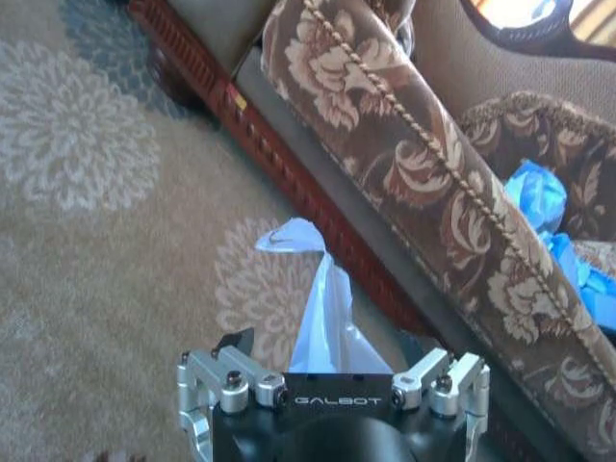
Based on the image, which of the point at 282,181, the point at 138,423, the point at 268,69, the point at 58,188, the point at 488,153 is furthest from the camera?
the point at 488,153

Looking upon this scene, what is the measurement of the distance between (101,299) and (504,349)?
882mm

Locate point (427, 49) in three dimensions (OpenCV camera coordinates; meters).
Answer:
(0.488, -0.588, 1.326)

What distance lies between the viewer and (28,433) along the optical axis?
38.1 cm

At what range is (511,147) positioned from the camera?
3.872 feet

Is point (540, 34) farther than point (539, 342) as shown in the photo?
Yes

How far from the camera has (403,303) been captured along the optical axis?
2.938 ft

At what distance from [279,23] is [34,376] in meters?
0.60

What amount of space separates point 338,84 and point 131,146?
1.507 feet

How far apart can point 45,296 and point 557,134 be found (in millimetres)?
1572

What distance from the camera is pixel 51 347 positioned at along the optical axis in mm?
431

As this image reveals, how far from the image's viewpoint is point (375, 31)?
65.8cm

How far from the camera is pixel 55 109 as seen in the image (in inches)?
23.44

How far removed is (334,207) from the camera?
84.3 cm

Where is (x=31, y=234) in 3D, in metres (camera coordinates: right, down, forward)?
(-0.429, 0.000, 0.474)

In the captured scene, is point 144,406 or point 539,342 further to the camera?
point 539,342

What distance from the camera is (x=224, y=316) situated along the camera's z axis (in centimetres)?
64.4
